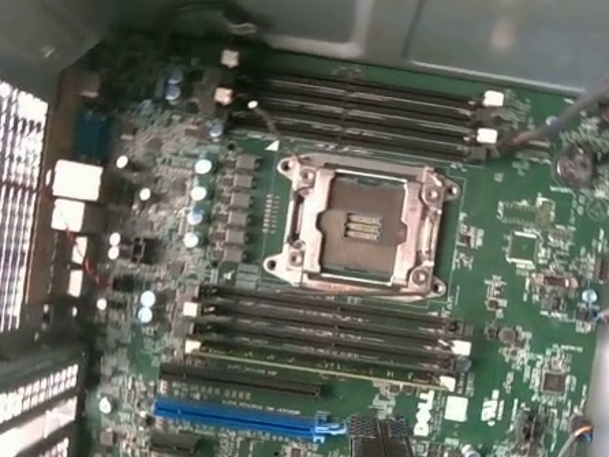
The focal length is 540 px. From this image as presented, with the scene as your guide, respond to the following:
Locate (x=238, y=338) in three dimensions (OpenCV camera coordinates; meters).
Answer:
(-0.037, 0.063, 0.306)

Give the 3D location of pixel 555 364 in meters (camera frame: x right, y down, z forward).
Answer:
(0.145, 0.079, 0.295)

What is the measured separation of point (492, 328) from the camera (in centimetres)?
29.9

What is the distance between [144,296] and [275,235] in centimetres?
8.1

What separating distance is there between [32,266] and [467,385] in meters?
0.24

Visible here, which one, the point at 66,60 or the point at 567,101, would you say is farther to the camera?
the point at 567,101

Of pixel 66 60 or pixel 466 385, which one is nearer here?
pixel 66 60

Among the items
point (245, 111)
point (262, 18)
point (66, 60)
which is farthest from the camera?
point (245, 111)

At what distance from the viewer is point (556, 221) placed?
0.30 m

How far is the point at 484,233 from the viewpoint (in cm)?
30.3

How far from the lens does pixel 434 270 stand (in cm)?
30.4

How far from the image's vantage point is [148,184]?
0.32m

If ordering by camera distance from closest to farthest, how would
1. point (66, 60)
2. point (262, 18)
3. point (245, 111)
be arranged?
point (66, 60) < point (262, 18) < point (245, 111)

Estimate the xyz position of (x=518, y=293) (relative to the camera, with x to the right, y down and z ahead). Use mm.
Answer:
(123, 38, 299)

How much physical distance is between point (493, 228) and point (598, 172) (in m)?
0.07

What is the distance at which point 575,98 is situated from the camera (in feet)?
0.99

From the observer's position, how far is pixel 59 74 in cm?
28.5

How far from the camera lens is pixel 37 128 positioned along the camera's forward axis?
27.7 centimetres

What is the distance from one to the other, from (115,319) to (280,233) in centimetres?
10.7

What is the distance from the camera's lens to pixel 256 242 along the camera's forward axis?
31.1 centimetres

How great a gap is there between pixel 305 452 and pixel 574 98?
10.10 inches

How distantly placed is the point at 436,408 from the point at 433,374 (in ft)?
0.07
